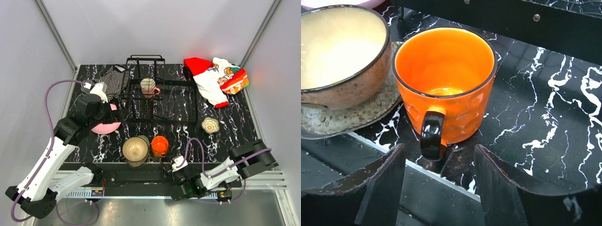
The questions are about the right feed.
Which way must you shift to be aligned with the brownish bowl at 329,48: left or right? -> Left.
Which way must you shift to be aligned with the tan patterned plate at 339,119: left or right? -> Left.
How far does the arm still need to advance before the fingertips are even with the orange cup at 445,76 (centimetres)? -> Approx. 10.8 centimeters.
What lateral offset do the fingertips have to make up to be aligned with the orange cup at 445,76 (centimetres)? -> Right 0.6 centimeters.
Would a 9.4 centimeters advance of the TCP along its approach vector fall short of the brownish bowl at 329,48? (yes/no) -> Yes.
